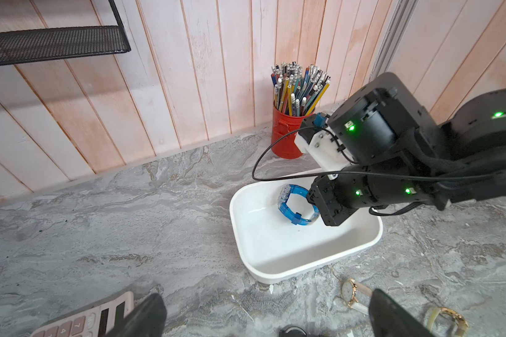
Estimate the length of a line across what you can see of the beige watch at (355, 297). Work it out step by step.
Real span: about 4.1 cm
Endpoints: (351, 308), (362, 284)
Span in the image = sqrt((362 - 351)^2 + (308 - 284)^2) = 26 px
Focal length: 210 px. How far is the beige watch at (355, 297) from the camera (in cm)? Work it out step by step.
Distance from the camera = focal length * real span / span in the image = 210 * 4.1 / 26 = 33.1 cm
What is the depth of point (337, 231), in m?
0.397
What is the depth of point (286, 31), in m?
0.506
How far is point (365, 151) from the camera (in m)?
0.190
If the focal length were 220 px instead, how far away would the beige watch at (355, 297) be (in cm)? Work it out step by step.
Distance from the camera = focal length * real span / span in the image = 220 * 4.1 / 26 = 34.7 cm
